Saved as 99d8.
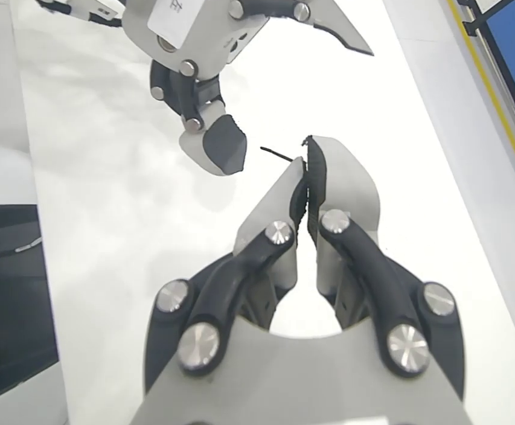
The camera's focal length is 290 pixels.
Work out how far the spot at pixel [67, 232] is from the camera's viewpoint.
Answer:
27.8 centimeters.
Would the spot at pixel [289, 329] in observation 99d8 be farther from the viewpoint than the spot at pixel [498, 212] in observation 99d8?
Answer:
No.
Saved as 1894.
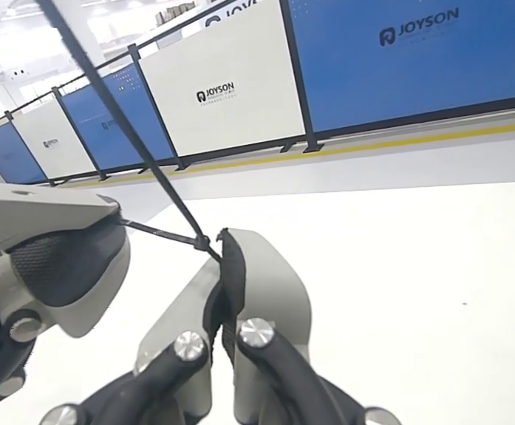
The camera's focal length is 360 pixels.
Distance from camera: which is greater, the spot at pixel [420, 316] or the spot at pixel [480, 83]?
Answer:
The spot at pixel [480, 83].
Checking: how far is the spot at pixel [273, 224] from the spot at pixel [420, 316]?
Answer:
25.6 centimeters.
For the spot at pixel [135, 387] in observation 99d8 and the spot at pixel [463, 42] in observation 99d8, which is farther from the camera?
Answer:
The spot at pixel [463, 42] in observation 99d8.
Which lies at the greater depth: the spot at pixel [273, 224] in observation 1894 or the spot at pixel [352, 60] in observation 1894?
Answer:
The spot at pixel [352, 60] in observation 1894.
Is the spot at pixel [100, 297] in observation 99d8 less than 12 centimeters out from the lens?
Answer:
No.
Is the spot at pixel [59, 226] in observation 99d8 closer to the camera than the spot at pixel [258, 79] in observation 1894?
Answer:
Yes.
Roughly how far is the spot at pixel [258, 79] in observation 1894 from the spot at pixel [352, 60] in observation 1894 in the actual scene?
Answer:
64.6 centimeters.
